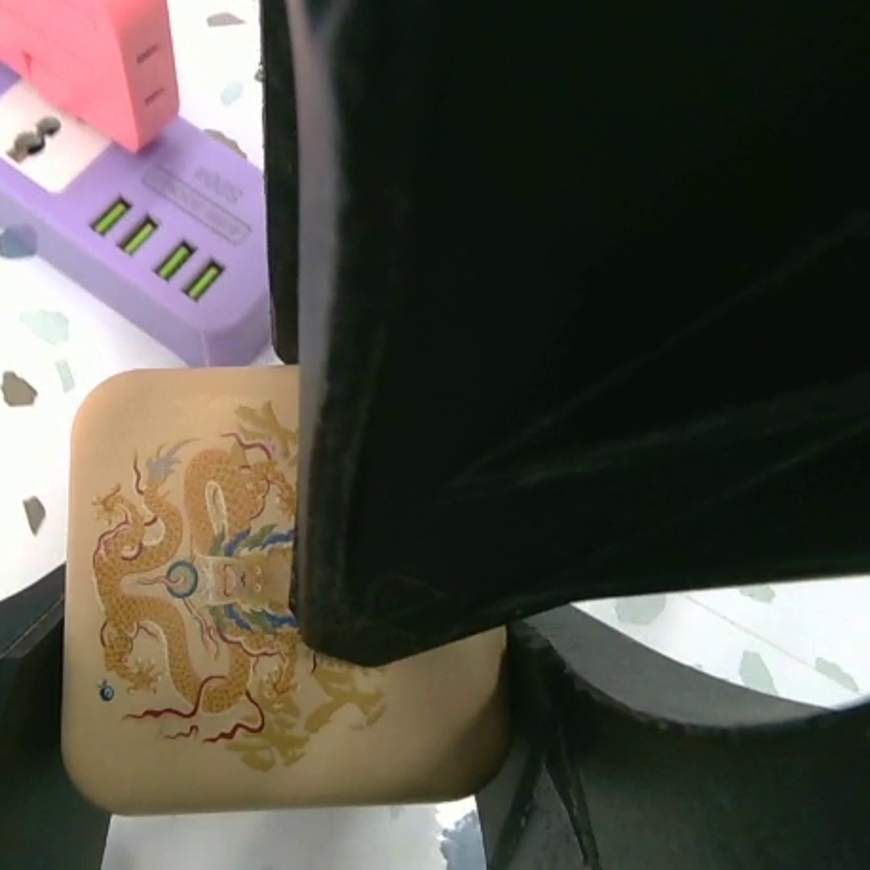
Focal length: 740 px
1. Based on the image, should the gripper go right or left to line up with the purple strip at x=6, y=149?
left
2. what's the camera-frame offset from the purple strip at x=6, y=149 to the pink adapter at x=82, y=37 (left/right, up/down, forward/back)? Measure in m. A rough figure will do. Positive means right and up and forward.
0.03, 0.01, -0.03
